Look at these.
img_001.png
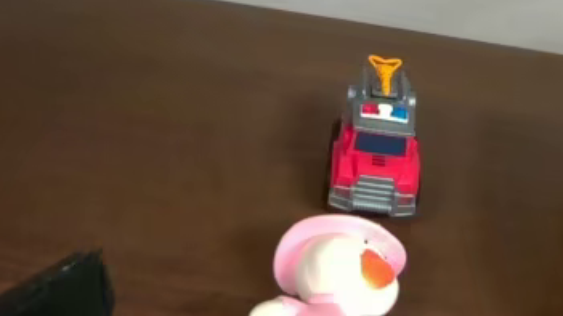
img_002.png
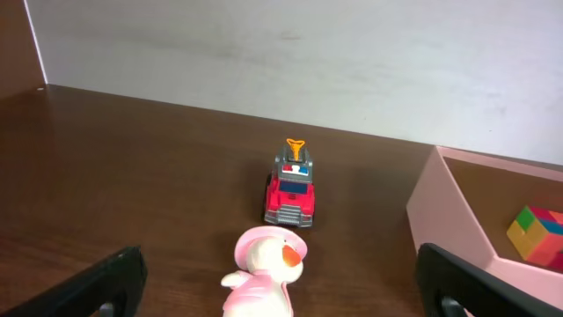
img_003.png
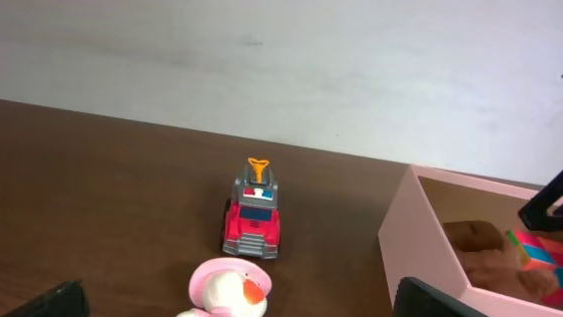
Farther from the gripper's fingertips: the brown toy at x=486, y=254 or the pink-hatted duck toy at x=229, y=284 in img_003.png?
The brown toy
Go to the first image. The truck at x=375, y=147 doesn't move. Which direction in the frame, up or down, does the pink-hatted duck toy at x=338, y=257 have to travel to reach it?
Up
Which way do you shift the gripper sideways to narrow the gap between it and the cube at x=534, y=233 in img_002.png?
Right
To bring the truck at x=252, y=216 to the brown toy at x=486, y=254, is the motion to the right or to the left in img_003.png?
Right
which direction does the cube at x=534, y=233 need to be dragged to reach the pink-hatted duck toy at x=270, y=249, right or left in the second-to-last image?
Left
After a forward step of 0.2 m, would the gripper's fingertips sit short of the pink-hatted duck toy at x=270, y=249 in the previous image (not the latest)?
No
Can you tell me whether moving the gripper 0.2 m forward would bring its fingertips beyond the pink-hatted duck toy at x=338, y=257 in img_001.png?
Yes
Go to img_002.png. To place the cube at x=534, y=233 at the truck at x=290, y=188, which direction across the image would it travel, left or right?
Left
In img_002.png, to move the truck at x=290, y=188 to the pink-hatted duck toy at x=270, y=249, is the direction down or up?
Down
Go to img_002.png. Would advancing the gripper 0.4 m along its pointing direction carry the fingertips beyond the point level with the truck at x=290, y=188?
Yes
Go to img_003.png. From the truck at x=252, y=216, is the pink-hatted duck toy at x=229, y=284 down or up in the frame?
Down
